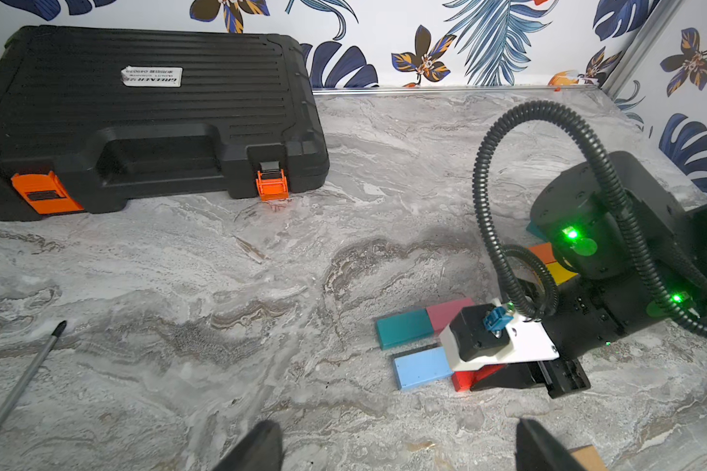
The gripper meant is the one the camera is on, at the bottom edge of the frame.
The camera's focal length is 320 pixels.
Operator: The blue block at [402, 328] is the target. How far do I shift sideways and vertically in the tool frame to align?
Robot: Right 0.003m and down 0.140m
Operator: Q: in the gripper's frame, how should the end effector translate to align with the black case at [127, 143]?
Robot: Left 0.308m and up 0.029m
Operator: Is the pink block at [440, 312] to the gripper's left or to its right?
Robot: Right
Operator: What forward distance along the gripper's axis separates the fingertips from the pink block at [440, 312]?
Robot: Around 0.246m
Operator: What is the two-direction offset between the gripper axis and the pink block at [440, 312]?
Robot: Right 0.048m and down 0.137m
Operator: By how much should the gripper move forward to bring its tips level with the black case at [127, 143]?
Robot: Around 0.319m
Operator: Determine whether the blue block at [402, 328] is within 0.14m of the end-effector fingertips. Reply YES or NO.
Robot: NO
